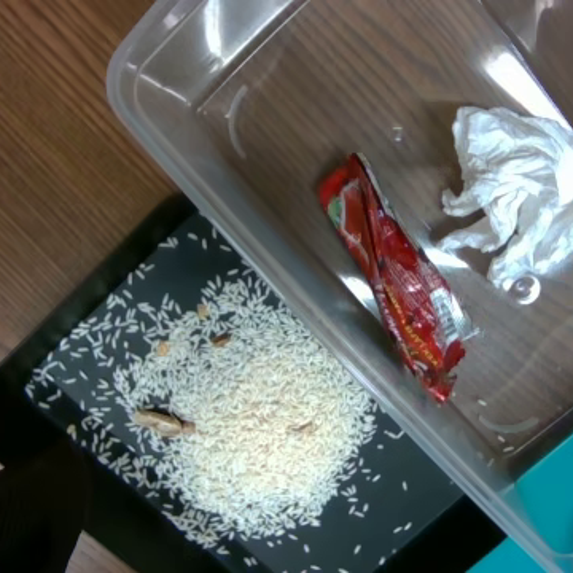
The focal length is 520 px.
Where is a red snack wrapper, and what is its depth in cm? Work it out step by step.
Location: (425, 320)
Opposite edges: (338, 168), (451, 367)
Size in pixels = √((451 - 338)² + (367 - 168)²) = 229 px
True size ≈ 12.9 cm
Distance = focal length · true size / size in pixels = 520 · 12.9 / 229 = 29.3 cm
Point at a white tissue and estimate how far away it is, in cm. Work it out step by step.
Location: (549, 190)
Opposite edges: (538, 274), (559, 124)
Size in pixels = √((559 - 538)² + (274 - 124)²) = 151 px
True size ≈ 7.8 cm
Distance = focal length · true size / size in pixels = 520 · 7.8 / 151 = 26.9 cm
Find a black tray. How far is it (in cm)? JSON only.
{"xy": [443, 546], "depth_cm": 33.1}
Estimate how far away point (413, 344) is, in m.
0.274
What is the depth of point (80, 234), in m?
0.291
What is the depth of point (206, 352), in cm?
30.5
